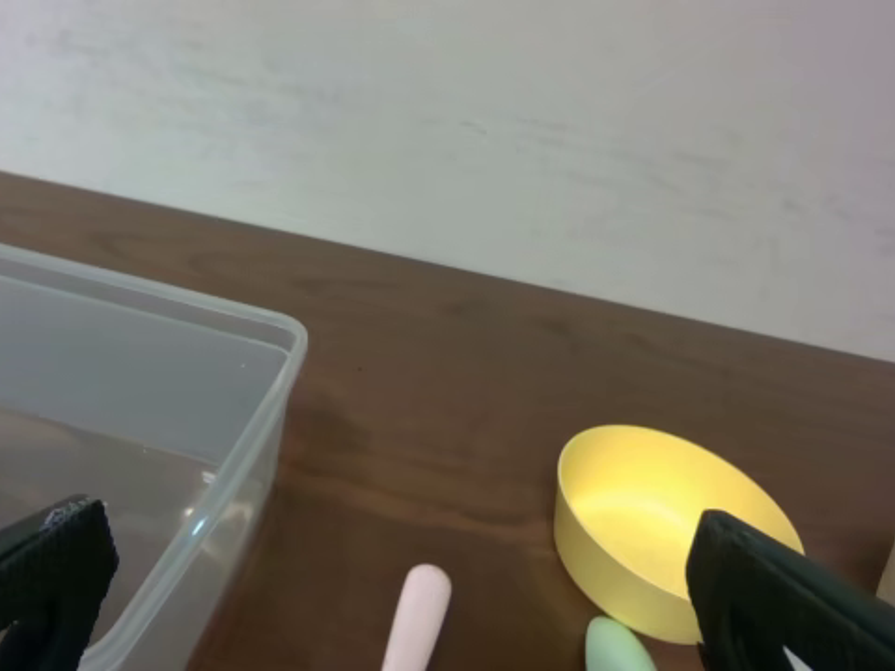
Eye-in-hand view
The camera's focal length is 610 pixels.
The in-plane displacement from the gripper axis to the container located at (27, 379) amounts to 20cm to the left and 9cm down.
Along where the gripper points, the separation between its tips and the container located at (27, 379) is 21cm.
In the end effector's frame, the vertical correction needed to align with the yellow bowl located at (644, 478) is 16cm down.
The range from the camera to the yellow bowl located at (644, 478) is 36cm.
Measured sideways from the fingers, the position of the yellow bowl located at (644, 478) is 15cm to the right.
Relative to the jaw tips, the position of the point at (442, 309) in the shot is higher.
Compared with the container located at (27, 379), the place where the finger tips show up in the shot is lower.
